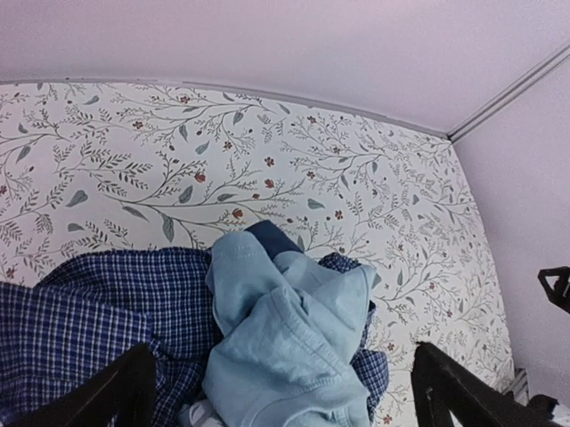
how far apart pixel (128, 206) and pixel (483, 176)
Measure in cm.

86.6

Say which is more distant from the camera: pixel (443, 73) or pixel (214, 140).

pixel (443, 73)

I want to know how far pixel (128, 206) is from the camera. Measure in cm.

35.9

